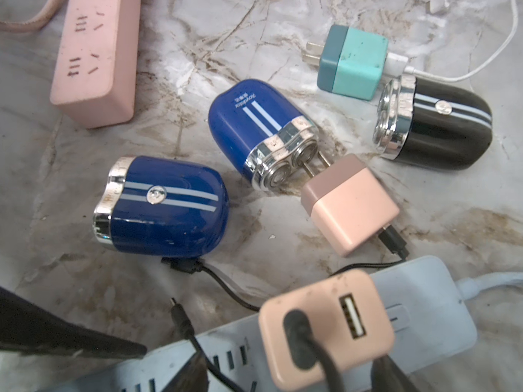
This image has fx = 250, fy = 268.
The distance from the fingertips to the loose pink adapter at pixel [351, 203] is 3 in.
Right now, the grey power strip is 3 in from the gripper tips.
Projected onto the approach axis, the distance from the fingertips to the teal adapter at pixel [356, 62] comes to 6 in.
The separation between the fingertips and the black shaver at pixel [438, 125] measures 6 in.
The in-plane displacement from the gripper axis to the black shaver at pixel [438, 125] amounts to 4 in to the right and 3 in up.
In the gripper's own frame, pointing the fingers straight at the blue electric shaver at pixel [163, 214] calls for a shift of 3 in to the left and 1 in up.
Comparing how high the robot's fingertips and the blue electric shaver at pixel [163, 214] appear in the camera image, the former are lower.
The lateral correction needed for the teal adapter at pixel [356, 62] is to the right.
